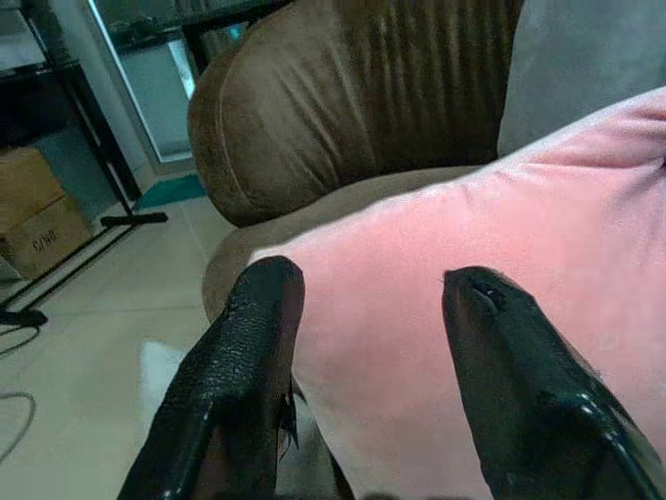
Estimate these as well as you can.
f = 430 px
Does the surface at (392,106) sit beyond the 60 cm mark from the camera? yes
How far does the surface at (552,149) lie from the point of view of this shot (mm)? 243
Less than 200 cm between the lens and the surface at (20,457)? yes
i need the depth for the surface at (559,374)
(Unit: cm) 6.3
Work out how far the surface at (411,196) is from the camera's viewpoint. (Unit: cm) 24.7
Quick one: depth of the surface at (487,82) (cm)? 70.5
